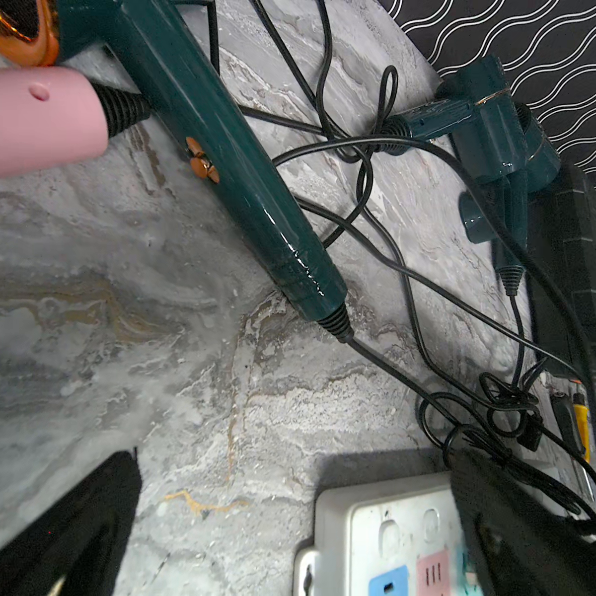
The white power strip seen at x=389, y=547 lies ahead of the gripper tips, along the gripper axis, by 3.7 centimeters.
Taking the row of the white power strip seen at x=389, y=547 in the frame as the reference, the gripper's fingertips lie above it.
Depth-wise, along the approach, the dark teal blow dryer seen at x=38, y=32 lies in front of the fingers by 9.0 centimeters.
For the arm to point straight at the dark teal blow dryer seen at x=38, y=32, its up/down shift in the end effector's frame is 11.0 centimeters up.
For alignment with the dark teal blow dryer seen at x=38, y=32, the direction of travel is left.
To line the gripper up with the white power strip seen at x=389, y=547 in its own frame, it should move 4.9 centimeters right and 11.2 centimeters down.
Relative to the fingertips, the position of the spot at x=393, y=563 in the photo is lower.
